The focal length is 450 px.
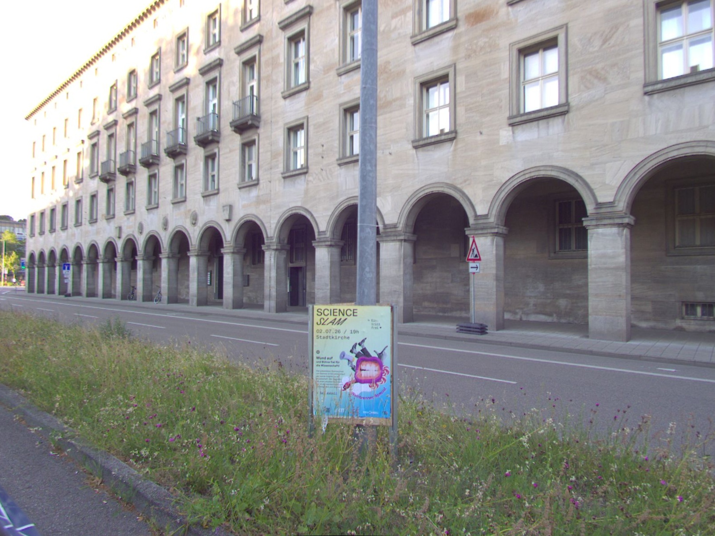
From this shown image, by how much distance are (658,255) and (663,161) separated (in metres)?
4.13

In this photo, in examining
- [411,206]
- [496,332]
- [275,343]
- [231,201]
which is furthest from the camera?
[231,201]

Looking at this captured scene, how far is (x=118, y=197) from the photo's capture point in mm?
33836

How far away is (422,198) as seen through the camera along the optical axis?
1648 centimetres

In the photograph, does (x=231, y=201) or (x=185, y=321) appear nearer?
(x=185, y=321)

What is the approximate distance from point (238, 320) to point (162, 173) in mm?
14530

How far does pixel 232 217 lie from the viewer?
24048 mm

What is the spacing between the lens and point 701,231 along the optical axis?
1422 centimetres

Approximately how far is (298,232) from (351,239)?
4.20m

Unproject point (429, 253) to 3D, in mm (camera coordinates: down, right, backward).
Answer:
(-620, 3200, -20085)

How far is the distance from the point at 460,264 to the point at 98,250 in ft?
101

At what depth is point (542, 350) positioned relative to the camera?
1173 centimetres

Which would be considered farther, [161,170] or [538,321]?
[161,170]

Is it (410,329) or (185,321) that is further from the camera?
(185,321)

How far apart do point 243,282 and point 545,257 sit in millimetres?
15354

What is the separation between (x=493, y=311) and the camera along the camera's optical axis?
47.6ft

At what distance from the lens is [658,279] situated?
48.2 ft

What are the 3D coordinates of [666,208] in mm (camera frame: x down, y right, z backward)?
(-1837, 9854, -14569)

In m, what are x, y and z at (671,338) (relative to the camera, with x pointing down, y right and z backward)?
(1.91, 8.74, -12.73)

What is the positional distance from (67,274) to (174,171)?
19454 millimetres

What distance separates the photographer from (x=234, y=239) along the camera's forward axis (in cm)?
2393

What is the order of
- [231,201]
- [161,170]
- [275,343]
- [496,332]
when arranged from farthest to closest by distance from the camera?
[161,170] → [231,201] → [496,332] → [275,343]

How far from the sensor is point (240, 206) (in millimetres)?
23553
